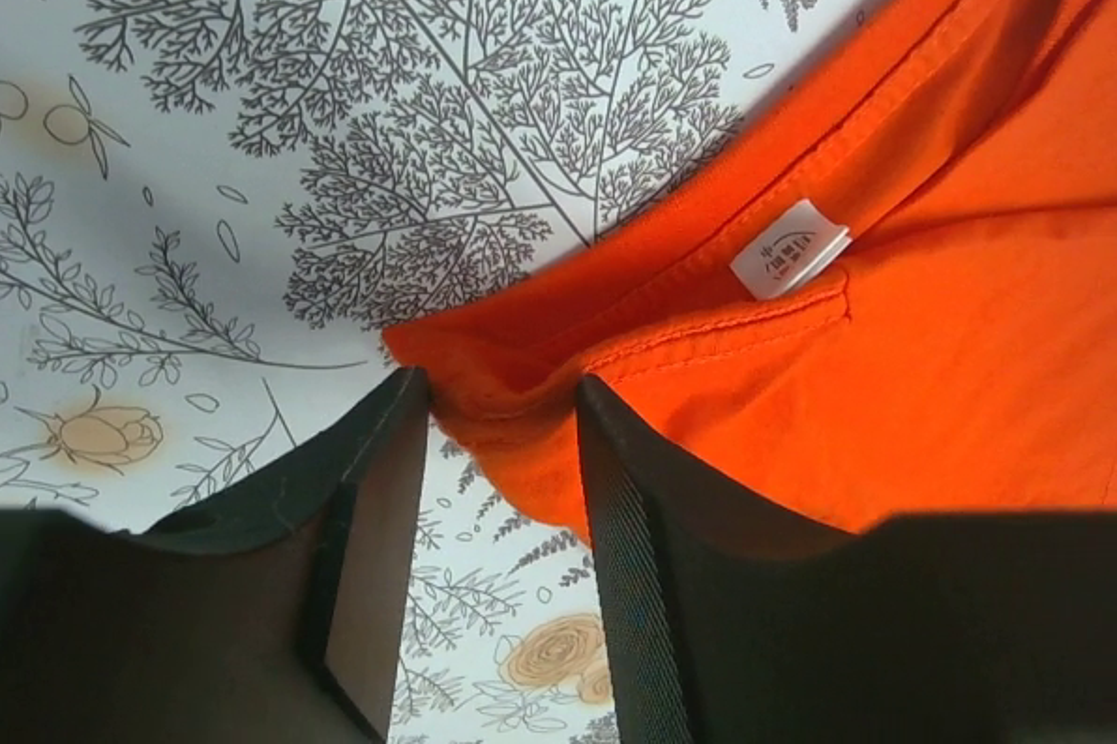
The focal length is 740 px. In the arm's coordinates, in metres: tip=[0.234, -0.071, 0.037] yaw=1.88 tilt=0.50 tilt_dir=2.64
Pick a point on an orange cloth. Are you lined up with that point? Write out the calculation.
Orange cloth: pixel (936, 373)
Where the gripper would land: (464, 338)
Offset right in the picture ≈ 0.154 m
Offset up in the picture ≈ -0.045 m
Picture right, in the arm's axes = (cos(yaw), sin(yaw)) = (cos(1.88), sin(1.88)) = (-0.304, 0.953)
Picture up, in the arm's axes = (-sin(yaw), cos(yaw)) = (-0.953, -0.304)
Move = offset right × picture right + offset up × picture up = 0.154 × (-0.304, 0.953) + (-0.045) × (-0.953, -0.304) = (-0.004, 0.160) m
Target = tip + move = (0.234, -0.071) + (-0.004, 0.160) = (0.230, 0.089) m
Distance to move = √((-0.004)² + 0.160²) = 0.160 m
Lined up (within 0.02 m)? 0.160 ≥ 0.02, so no
